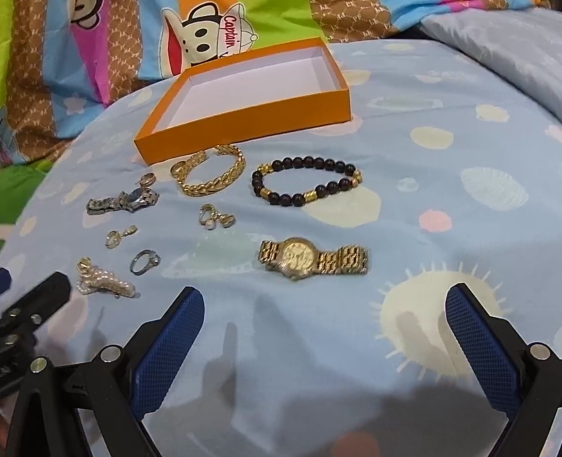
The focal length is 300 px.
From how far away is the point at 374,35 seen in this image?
0.465 m

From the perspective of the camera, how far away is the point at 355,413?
10.6 cm

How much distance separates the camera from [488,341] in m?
0.070

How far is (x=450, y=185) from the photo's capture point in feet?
0.565

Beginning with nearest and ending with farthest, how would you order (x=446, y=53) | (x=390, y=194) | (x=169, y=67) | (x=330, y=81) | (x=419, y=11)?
(x=390, y=194) → (x=330, y=81) → (x=446, y=53) → (x=419, y=11) → (x=169, y=67)

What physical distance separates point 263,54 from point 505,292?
41.1 cm

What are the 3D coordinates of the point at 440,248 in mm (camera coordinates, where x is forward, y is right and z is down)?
(145, 85, 12)

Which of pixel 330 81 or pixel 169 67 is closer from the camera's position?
pixel 330 81

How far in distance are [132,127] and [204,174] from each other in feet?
0.703

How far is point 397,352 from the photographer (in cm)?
11.8

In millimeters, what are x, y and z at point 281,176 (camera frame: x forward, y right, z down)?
(217, 0, -38)

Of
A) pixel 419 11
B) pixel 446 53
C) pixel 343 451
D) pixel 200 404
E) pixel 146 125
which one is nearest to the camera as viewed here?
pixel 343 451

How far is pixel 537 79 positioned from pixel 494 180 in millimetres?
183

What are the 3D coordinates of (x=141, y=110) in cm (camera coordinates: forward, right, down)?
(40.6, -22.3, -17.5)

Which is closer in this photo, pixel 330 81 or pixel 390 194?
pixel 390 194

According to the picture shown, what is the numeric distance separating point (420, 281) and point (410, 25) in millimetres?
528

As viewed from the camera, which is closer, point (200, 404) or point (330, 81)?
point (200, 404)

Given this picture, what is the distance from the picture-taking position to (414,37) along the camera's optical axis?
1.495 feet

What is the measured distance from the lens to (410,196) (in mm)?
175

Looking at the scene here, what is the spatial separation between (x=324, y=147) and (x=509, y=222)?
0.146 meters

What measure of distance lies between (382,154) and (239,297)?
14.3 centimetres

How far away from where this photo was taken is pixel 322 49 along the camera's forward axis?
1.185ft

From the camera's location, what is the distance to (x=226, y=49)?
0.520m
